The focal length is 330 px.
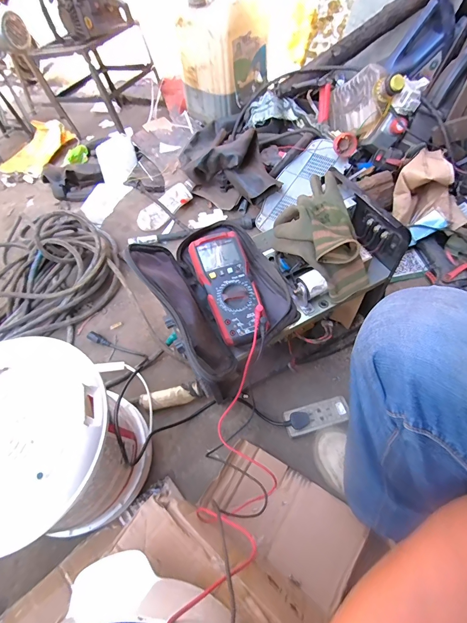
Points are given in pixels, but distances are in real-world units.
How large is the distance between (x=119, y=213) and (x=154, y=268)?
0.64 meters

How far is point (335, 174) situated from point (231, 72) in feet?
2.33

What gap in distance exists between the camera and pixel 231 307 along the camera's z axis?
52.2 centimetres

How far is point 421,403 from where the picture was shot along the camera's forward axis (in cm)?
26.4

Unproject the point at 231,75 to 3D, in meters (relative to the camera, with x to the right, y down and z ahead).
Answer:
(-0.006, -0.766, 1.077)

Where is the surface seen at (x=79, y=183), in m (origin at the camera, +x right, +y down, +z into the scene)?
(-0.623, -0.521, 1.346)

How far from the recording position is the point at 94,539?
1.876 feet

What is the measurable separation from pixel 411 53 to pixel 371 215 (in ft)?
2.46

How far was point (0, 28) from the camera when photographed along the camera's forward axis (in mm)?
1429

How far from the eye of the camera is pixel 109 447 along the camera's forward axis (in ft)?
1.62

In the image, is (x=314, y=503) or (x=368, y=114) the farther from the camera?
(x=368, y=114)

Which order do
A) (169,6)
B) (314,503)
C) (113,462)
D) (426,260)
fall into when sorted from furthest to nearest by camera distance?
(169,6) > (426,260) > (314,503) > (113,462)

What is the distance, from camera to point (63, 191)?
130.2cm

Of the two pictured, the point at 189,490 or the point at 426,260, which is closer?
the point at 189,490

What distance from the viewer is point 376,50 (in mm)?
1199

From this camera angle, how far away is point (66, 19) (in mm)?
1275

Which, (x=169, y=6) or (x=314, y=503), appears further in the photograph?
(x=169, y=6)

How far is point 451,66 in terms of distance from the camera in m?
0.83

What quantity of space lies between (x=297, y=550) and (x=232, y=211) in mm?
854

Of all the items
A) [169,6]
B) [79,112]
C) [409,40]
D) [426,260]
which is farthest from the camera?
[79,112]

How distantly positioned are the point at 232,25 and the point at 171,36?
1.987ft

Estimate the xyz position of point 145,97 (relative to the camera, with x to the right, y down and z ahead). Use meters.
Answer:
(-0.481, -1.169, 1.811)

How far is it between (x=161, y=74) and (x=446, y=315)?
1.82 meters
